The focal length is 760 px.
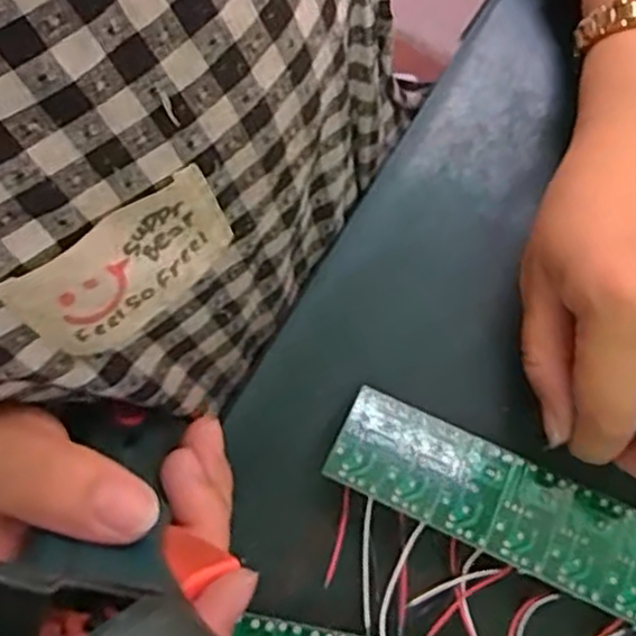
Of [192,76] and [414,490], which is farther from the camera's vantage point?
[414,490]

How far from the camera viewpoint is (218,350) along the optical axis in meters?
0.280

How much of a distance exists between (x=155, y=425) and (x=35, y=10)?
0.159 metres

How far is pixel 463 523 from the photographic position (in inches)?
10.39

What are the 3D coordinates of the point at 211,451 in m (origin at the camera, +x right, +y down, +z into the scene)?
(-0.035, 0.043, 0.261)

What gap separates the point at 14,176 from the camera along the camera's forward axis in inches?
7.26

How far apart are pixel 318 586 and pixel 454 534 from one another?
0.171 ft

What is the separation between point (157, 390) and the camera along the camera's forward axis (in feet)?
0.863

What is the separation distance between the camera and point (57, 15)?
16.7 centimetres

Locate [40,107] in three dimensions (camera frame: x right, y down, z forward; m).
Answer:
(-0.064, -0.049, 0.178)

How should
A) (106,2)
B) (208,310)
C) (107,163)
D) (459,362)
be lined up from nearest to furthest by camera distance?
(106,2)
(107,163)
(208,310)
(459,362)

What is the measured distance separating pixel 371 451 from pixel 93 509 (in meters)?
0.100

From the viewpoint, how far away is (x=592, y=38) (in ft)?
0.883

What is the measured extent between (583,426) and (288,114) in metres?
0.136

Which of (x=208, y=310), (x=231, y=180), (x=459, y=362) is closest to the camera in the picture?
(x=231, y=180)

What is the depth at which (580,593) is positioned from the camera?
255 mm

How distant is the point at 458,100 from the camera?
1.051ft

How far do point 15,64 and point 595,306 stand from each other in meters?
0.170

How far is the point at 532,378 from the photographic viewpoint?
0.855 feet

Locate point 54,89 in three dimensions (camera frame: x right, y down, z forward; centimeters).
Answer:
(-6.0, -5.3, 17.5)

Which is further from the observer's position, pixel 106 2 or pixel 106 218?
pixel 106 218

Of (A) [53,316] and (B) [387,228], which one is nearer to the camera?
(A) [53,316]

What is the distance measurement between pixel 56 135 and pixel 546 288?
160 millimetres
